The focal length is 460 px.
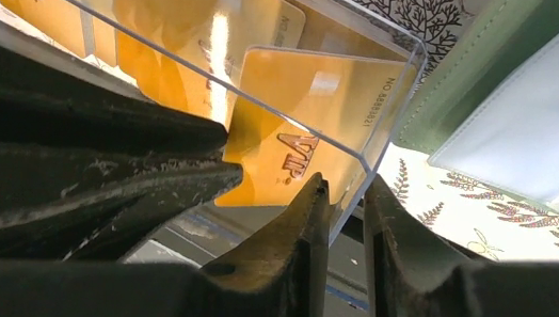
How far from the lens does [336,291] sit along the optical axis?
293mm

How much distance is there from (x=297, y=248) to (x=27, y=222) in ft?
0.194

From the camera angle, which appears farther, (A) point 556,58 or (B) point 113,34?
(B) point 113,34

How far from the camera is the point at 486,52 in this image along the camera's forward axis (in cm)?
12.3

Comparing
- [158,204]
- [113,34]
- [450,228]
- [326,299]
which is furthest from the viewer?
[326,299]

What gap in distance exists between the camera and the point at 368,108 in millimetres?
144

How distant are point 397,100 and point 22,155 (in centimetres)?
10.0

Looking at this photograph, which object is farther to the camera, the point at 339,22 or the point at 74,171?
the point at 339,22

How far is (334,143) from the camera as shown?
0.486 ft

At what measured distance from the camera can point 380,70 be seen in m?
0.142

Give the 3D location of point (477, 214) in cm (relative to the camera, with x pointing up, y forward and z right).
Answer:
(-2.4, 19.2, 8.6)

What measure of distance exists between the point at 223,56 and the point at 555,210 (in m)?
0.134

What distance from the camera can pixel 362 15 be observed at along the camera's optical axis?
0.502 feet

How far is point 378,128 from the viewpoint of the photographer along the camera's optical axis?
145 millimetres

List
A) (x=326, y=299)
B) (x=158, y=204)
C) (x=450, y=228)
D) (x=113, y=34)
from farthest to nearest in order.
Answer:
(x=326, y=299), (x=450, y=228), (x=113, y=34), (x=158, y=204)

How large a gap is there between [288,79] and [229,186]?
3.8 cm

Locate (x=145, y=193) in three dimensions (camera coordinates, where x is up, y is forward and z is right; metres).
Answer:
(-0.009, 0.128, -0.034)

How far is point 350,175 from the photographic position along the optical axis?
0.150 metres

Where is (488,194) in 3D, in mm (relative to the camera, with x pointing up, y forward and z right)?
(-15, 182, 86)

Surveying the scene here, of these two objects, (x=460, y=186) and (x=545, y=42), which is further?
(x=460, y=186)

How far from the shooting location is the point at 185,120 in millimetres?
145
